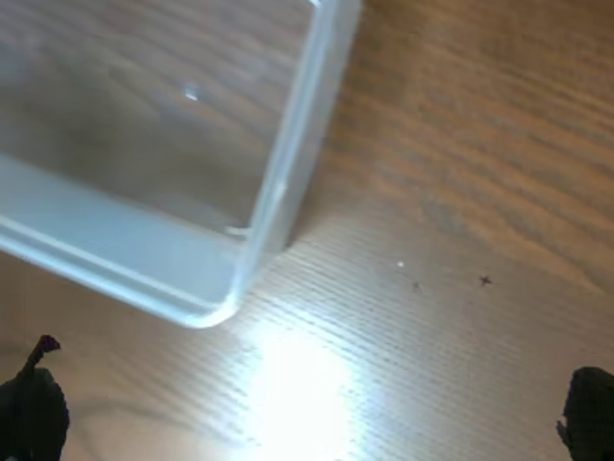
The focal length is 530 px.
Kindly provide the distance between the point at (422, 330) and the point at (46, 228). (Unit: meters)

0.210 m

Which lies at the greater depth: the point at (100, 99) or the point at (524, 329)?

The point at (100, 99)

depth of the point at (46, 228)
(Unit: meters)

0.268 m

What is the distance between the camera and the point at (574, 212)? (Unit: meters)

0.271 m

